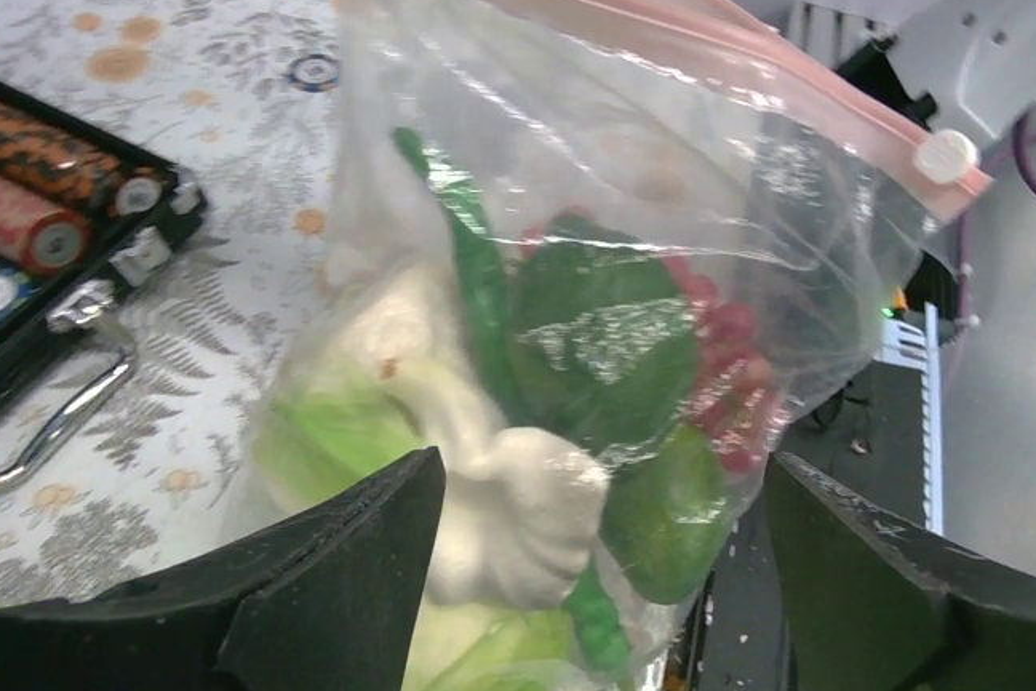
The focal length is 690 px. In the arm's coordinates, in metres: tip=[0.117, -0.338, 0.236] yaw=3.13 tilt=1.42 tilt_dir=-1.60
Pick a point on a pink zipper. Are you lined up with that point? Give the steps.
Pink zipper: pixel (723, 47)
Spot straight below the gripper: (567, 598)
Error right in the picture ≈ 0.027 m
Error up in the picture ≈ 0.105 m
Picture right, in the arm's axes = (cos(yaw), sin(yaw)) = (cos(3.13), sin(3.13)) = (-1.000, 0.012)
Picture up, in the arm's axes = (-sin(yaw), cos(yaw)) = (-0.012, -1.000)
Move = error right × picture right + error up × picture up = 0.027 × (-1.000, 0.012) + 0.105 × (-0.012, -1.000) = (-0.028, -0.105) m
Goal = tip + move = (0.117, -0.338) + (-0.028, -0.105) = (0.089, -0.443) m
Distance to move = √((-0.028)² + (-0.105)²) = 0.109 m
Lined up (within 0.02 m)? 0.109 ≥ 0.02, so no
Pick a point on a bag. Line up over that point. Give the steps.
Bag: pixel (638, 207)
Spot straight below the gripper: (567, 598)
Error right in the picture ≈ 0.011 m
Error up in the picture ≈ 0.087 m
Picture right, in the arm's axes = (cos(yaw), sin(yaw)) = (cos(3.13), sin(3.13)) = (-1.000, 0.012)
Picture up, in the arm's axes = (-sin(yaw), cos(yaw)) = (-0.012, -1.000)
Move = error right × picture right + error up × picture up = 0.011 × (-1.000, 0.012) + 0.087 × (-0.012, -1.000) = (-0.012, -0.087) m
Goal = tip + move = (0.117, -0.338) + (-0.012, -0.087) = (0.105, -0.425) m
Distance to move = √((-0.012)² + (-0.087)²) = 0.088 m
Lined up already (within 0.02 m)? 0.088 ≥ 0.02, so no
